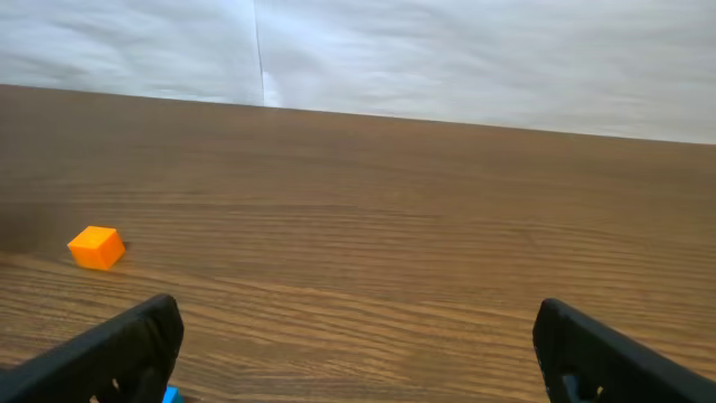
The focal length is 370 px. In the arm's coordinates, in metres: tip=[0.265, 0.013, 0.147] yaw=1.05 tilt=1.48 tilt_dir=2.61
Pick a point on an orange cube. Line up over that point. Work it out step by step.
Orange cube: at (95, 246)
Spot straight below the gripper: below the picture
Gap right in the picture ≈ -0.218 m
Gap up in the picture ≈ 0.167 m
Picture right, in the arm's axes = (cos(yaw), sin(yaw)) = (cos(1.05), sin(1.05)) = (0.498, 0.867)
Picture up, in the arm's axes = (-sin(yaw), cos(yaw)) = (-0.867, 0.498)
Move = gap right × picture right + gap up × picture up = -0.218 × (0.498, 0.867) + 0.167 × (-0.867, 0.498) = (-0.253, -0.106) m
Goal = tip + move = (0.265, 0.013) + (-0.253, -0.106) = (0.012, -0.093) m
Length of the move = √((-0.253)² + (-0.106)²) = 0.274 m
Lined up already (within 0.02 m)? 0.274 ≥ 0.02, so no
